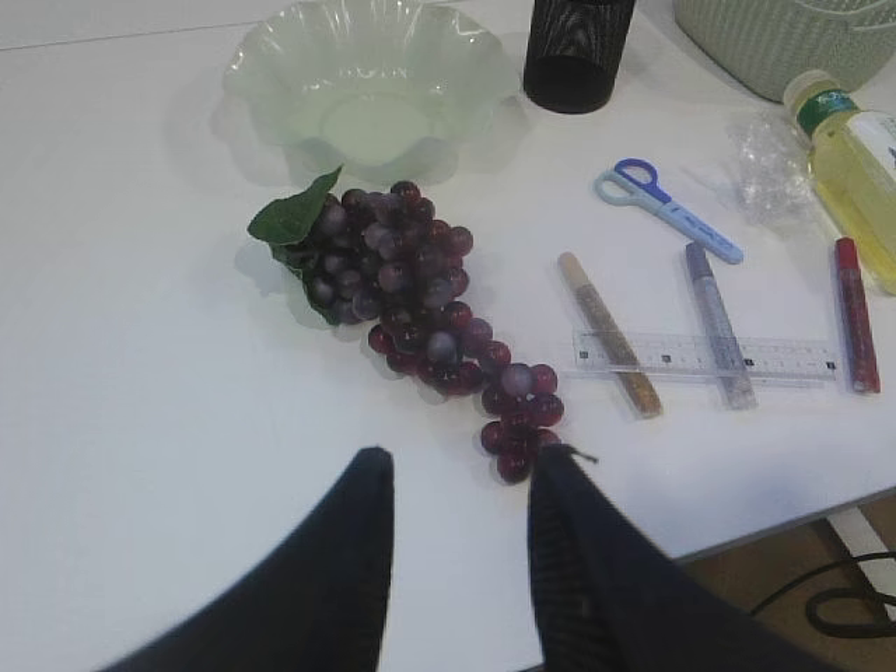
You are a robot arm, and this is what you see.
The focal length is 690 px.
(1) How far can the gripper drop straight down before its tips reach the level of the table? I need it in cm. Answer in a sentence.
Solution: The tool tip's height over the table is 24.1 centimeters.
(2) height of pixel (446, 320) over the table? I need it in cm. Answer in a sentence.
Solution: Measured up from the table, pixel (446, 320) is at 3.7 centimeters.
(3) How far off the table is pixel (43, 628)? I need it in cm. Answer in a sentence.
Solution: Relative to the table, the height of pixel (43, 628) is 0.0 centimeters.
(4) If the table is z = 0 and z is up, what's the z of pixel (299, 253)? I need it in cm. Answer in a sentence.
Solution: Relative to the table, the height of pixel (299, 253) is 3.8 centimeters.
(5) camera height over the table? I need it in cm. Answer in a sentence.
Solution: The lens's height over the table is 35.5 centimeters.
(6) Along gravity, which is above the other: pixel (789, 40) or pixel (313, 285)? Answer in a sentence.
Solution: The one that's higher is pixel (789, 40).
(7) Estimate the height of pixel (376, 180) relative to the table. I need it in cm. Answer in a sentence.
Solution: Relative to the table, the height of pixel (376, 180) is 2.1 centimeters.
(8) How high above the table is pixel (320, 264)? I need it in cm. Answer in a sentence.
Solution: Measured up from the table, pixel (320, 264) is at 3.1 centimeters.
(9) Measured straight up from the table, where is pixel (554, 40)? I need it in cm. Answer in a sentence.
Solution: Relative to the table, the height of pixel (554, 40) is 6.1 centimeters.
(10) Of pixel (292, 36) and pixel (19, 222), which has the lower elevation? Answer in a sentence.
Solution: Of pixel (292, 36) and pixel (19, 222), pixel (19, 222) is lower.
